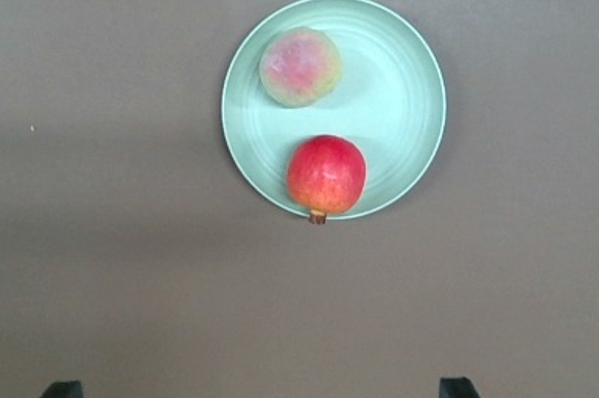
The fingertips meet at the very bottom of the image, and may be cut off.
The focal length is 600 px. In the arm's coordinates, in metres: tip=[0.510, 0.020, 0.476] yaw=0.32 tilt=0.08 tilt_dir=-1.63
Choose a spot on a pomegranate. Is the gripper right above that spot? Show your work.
Pomegranate: at (327, 168)
Spot straight below the gripper: (299, 148)
Gap right in the image: about 0.026 m
Gap up in the image: about -0.016 m
Image right, in the arm's axes = (cos(yaw), sin(yaw)) = (cos(0.32), sin(0.32)) = (0.949, 0.315)
Image up, in the arm's axes = (-sin(yaw), cos(yaw)) = (-0.315, 0.949)
Move = gap right * image right + gap up * image up = 0.026 * (0.949, 0.315) + (-0.016) * (-0.315, 0.949) = (0.030, -0.007) m
New position = tip + move = (0.510, 0.020) + (0.030, -0.007) = (0.540, 0.013) m
Length of the move = sqrt(0.030^2 + (-0.007)^2) = 0.031 m
Lined up (within 0.02 m)? 0.031 >= 0.02, so no
